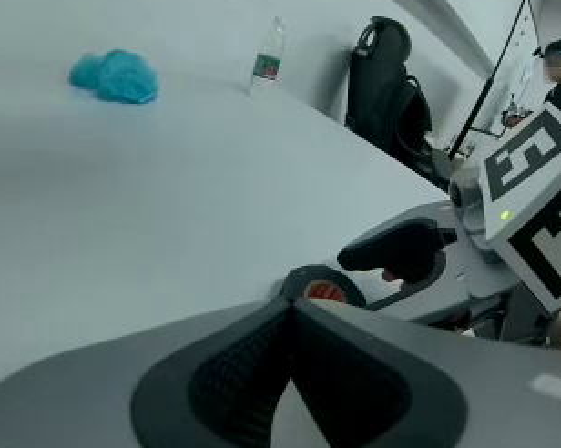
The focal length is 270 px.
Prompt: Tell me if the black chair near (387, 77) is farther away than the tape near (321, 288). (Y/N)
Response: Y

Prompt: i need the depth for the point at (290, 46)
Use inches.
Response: Roughly 37.5 inches

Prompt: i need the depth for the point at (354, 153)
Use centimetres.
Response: Roughly 56.2 centimetres

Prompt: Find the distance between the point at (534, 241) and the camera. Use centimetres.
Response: Roughly 9.3 centimetres

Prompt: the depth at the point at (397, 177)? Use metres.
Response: Roughly 0.529 metres

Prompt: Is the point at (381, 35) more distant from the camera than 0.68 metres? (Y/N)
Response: Y

